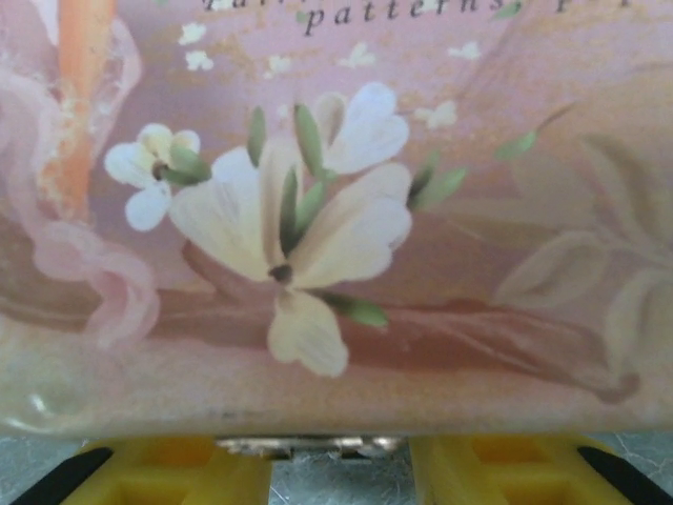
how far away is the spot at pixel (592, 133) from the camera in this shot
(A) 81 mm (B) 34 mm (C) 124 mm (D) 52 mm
D
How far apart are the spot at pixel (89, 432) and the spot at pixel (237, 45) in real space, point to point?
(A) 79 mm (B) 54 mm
B
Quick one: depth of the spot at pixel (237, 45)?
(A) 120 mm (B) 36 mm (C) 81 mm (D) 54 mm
D
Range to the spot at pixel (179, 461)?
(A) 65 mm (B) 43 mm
A
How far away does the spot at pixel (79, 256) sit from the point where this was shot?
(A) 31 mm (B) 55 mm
B
